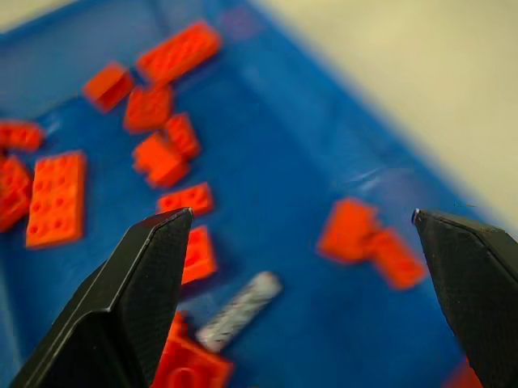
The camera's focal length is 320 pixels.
Q1. The battery width?
A1. 1.4 cm

Q2. Give me a length estimate for the battery.
A2. 4.8 cm

